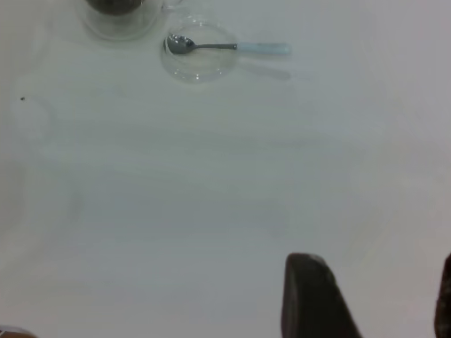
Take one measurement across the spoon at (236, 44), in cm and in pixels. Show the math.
Physical span ~ 13.6 cm
Opposite edges: (167, 44), (289, 45)
Apparent span = sqrt((289 - 167)**2 + (45 - 44)**2) = 122 px
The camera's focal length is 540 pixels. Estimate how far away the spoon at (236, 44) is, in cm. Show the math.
Distance = focal length * physical span / apparent span = 540 * 13.6 / 122 = 60.2 cm
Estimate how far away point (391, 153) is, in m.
0.52
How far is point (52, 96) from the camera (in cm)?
58.4
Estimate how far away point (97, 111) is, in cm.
57.0
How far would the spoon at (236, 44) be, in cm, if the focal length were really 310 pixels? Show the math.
Distance = focal length * physical span / apparent span = 310 * 13.6 / 122 = 34.6 cm
